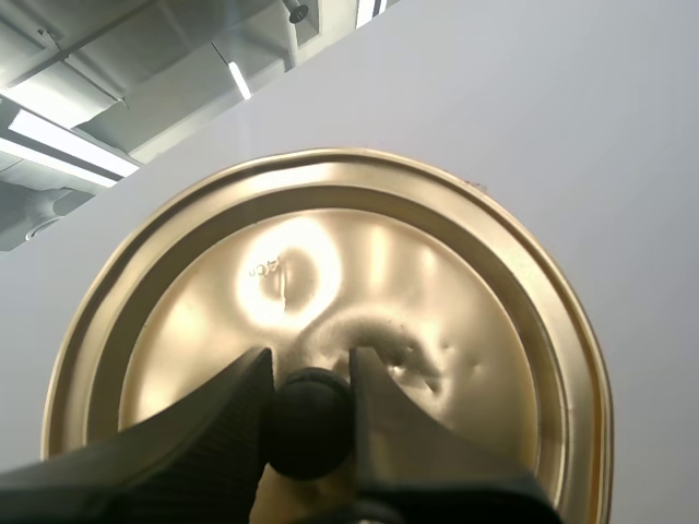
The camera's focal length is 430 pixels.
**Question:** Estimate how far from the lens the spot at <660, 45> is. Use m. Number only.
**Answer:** 0.266

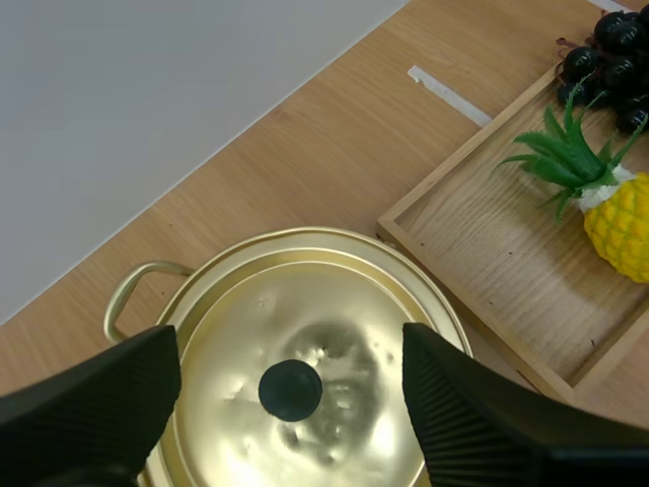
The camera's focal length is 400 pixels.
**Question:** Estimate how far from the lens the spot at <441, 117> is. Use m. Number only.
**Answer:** 0.321

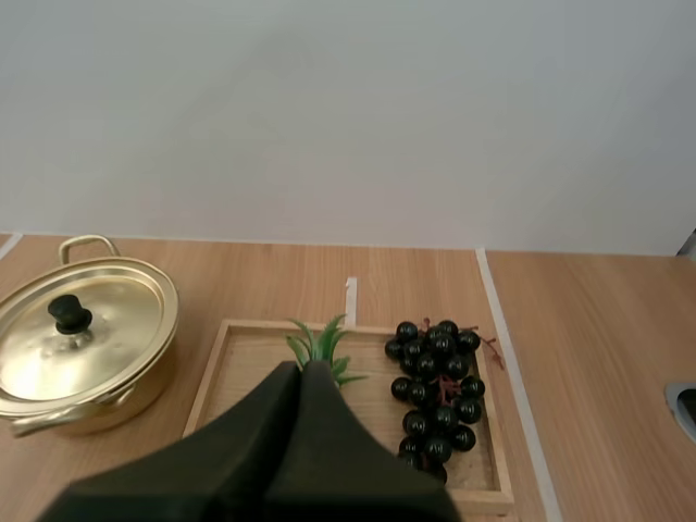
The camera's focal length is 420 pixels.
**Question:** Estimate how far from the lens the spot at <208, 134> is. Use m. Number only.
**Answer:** 0.447

